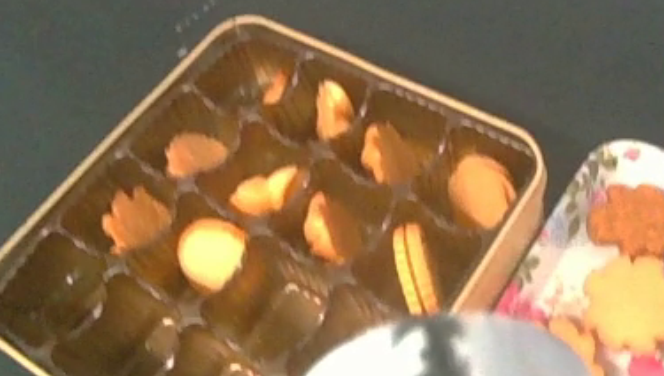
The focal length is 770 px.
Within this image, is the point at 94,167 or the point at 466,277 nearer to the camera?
the point at 466,277

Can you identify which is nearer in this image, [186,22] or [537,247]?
[537,247]

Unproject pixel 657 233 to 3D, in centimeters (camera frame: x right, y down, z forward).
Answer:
(14.3, 2.1, 32.2)

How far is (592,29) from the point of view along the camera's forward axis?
405 millimetres

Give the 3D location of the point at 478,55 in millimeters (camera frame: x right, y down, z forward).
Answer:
(82, -73, 413)

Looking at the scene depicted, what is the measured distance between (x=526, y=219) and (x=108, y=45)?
287 mm

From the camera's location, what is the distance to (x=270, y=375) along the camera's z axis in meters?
0.30

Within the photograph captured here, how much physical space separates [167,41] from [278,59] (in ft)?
0.37

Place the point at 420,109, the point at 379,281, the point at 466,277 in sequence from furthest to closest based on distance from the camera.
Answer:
the point at 420,109, the point at 379,281, the point at 466,277

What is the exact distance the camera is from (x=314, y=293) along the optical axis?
34.2cm

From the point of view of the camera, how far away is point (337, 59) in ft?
1.18

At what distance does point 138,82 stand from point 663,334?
0.31m

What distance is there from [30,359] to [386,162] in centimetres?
15.7

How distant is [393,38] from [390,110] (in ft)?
0.32

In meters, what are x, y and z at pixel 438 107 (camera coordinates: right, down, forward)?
(0.048, -0.036, 0.336)

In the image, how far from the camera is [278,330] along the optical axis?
1.136ft

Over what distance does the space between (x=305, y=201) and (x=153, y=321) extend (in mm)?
82

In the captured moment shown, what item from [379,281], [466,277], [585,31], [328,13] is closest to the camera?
[466,277]

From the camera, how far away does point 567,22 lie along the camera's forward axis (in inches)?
16.21

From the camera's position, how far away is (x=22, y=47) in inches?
19.56

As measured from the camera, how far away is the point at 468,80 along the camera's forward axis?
0.41 meters

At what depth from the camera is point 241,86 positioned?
15.88 inches
